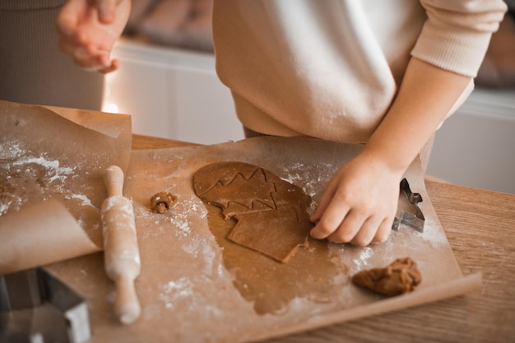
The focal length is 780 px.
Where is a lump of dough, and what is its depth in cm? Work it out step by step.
Location: (391, 278)
Opposite edges: (354, 282), (420, 275)
Size in the image = √((420 - 354)² + (282 - 275)²) = 66 px
True size ≈ 7.7 cm
Distance from the camera = focal length × true size / size in the image = 780 × 7.7 / 66 = 91.0 cm
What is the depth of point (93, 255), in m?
0.942
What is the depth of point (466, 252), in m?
0.979
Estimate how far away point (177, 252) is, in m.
0.950
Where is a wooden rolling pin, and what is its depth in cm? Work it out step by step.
Location: (120, 246)
Opposite edges: (112, 165), (128, 323)
Size in the image = √((128 - 112)² + (323 - 165)²) = 159 px
True size ≈ 18.6 cm
Distance from the camera = focal length × true size / size in the image = 780 × 18.6 / 159 = 91.2 cm
